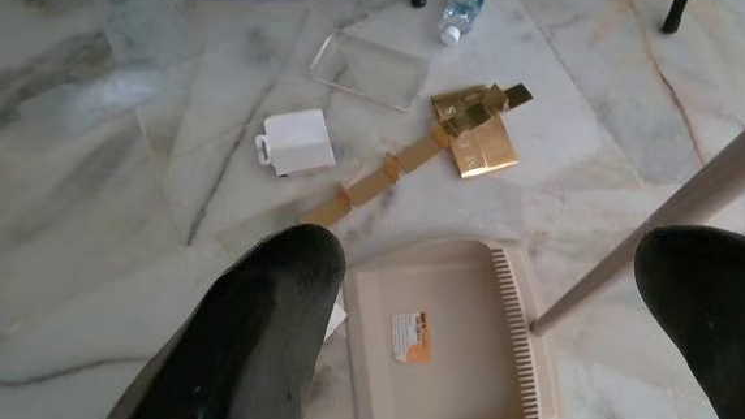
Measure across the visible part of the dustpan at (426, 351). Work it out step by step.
Actual size ~ 23.3 cm
Endpoints: (351, 360), (544, 338)
Size in the image = sqrt((544 - 351)**2 + (360 - 338)**2) = 194 px
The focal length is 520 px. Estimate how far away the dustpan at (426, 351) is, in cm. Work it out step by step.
Depth = focal length * actual size / size in the image = 520 * 23.3 / 194 = 62.5 cm
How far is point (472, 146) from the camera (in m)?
0.741
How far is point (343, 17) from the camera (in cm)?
83.9
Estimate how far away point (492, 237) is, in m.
0.712
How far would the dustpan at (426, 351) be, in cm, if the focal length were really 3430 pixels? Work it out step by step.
Depth = focal length * actual size / size in the image = 3430 * 23.3 / 194 = 412.0 cm
